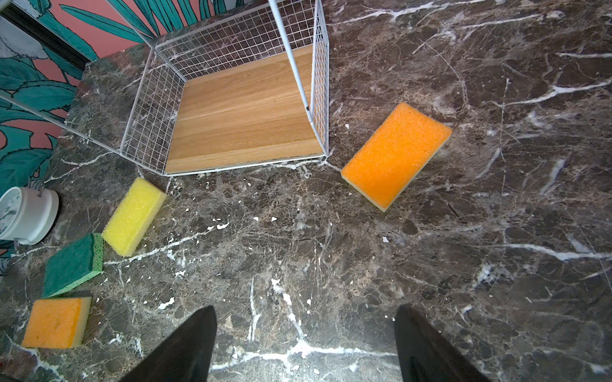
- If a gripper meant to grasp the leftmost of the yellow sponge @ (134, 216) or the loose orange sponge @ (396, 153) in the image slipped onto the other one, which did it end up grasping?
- the loose orange sponge
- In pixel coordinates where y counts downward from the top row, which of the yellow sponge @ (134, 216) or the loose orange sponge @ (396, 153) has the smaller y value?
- the loose orange sponge
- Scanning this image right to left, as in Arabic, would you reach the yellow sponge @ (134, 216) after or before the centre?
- after
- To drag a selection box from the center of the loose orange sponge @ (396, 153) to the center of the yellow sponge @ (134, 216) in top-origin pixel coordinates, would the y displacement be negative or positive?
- positive
